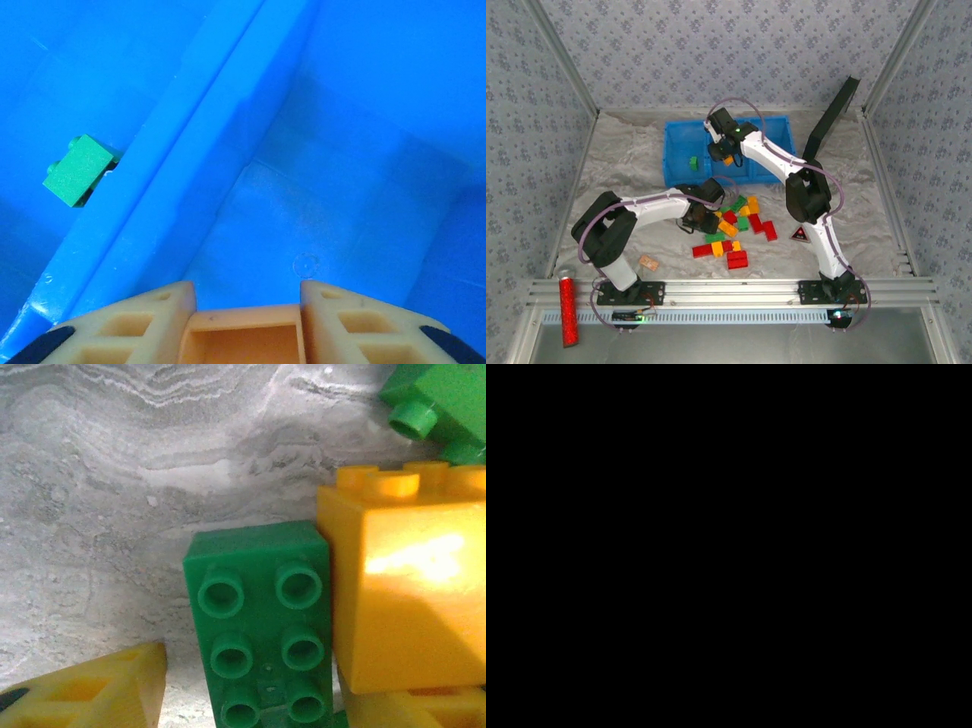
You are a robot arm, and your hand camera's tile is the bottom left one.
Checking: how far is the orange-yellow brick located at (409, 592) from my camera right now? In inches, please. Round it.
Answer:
2 in
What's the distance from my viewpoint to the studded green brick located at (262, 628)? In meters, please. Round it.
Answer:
0.07 m
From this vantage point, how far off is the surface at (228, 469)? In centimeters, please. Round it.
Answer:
8 cm
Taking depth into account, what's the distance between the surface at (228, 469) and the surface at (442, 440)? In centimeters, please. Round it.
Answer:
5 cm
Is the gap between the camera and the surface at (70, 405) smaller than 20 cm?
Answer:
yes
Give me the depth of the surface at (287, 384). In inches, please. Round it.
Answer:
3 in
